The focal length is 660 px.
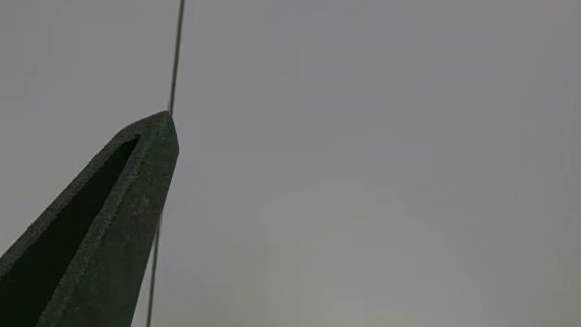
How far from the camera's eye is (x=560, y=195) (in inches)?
23.19

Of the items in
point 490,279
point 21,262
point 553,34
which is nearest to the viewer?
point 21,262

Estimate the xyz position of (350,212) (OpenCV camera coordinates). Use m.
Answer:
(0.057, 0.045, 0.602)

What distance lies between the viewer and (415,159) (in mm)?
580

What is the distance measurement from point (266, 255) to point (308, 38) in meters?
0.208

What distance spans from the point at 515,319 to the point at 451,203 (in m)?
0.152

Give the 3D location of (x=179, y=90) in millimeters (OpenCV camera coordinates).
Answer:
(-91, -61, 565)

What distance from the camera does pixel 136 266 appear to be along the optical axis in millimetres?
103

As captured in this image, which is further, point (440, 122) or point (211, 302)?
point (211, 302)

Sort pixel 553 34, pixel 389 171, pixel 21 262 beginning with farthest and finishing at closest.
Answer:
pixel 389 171 → pixel 553 34 → pixel 21 262

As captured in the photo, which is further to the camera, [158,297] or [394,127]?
[158,297]

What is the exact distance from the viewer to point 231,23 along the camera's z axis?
543mm

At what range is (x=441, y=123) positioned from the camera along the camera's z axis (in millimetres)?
567

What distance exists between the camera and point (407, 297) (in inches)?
25.04

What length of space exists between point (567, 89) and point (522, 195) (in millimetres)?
105

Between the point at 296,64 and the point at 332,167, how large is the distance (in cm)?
9.7

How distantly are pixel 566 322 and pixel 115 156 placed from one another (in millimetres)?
643

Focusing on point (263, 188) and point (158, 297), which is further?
point (158, 297)

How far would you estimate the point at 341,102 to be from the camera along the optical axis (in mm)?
563

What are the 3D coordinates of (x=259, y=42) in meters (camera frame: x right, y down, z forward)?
(-0.024, -0.100, 0.547)

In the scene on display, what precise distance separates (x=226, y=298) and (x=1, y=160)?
0.760ft

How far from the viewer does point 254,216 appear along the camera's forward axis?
1.991ft

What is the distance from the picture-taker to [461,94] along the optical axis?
557mm
